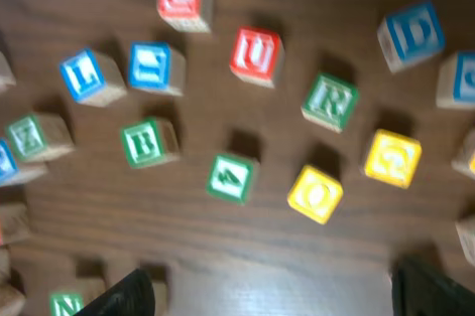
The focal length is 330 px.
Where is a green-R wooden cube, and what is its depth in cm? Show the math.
Location: (328, 106)
Edge pixels: (320, 124), (340, 80)
Size in pixels = √((340 - 320)² + (124 - 80)²) = 48 px
Real size ≈ 3.2 cm
Depth = focal length · real size / size in pixels = 330 · 3.2 / 48 = 22.0 cm
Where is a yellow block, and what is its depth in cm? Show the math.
Location: (395, 149)
Edge pixels: (369, 151), (416, 166)
Size in pixels = √((416 - 369)² + (166 - 151)²) = 49 px
Real size ≈ 3.2 cm
Depth = focal length · real size / size in pixels = 330 · 3.2 / 49 = 21.6 cm
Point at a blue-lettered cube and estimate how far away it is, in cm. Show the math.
Location: (408, 33)
Edge pixels: (401, 11), (420, 61)
Size in pixels = √((420 - 401)² + (61 - 11)²) = 53 px
Real size ≈ 3.4 cm
Depth = focal length · real size / size in pixels = 330 · 3.4 / 53 = 21.2 cm
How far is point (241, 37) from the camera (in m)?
0.226
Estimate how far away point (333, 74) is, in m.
0.248
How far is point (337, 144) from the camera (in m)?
0.252
